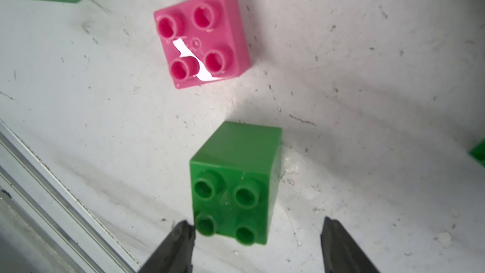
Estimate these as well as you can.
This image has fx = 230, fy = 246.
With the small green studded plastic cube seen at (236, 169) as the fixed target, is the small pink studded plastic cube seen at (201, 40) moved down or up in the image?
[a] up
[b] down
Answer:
b
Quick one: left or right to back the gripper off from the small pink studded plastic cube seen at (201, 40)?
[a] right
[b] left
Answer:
a
